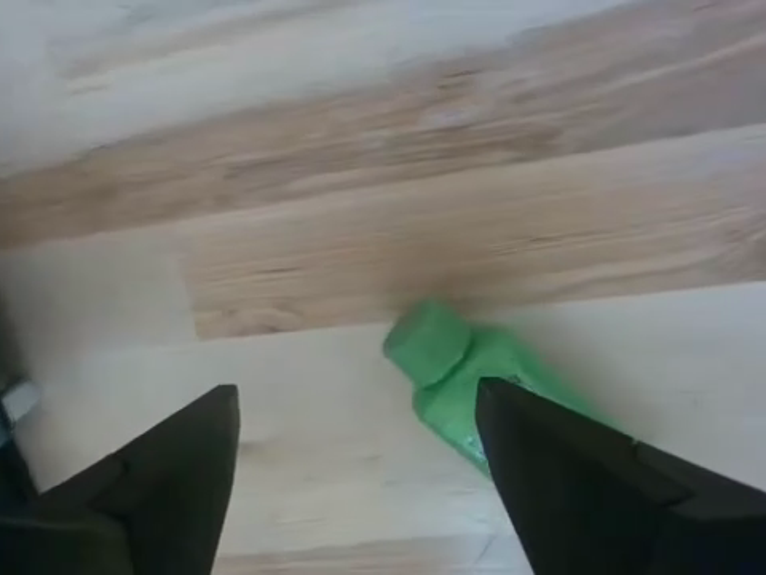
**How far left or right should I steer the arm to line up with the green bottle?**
Right: 3.1 centimeters

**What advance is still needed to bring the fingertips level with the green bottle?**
4.5 centimeters

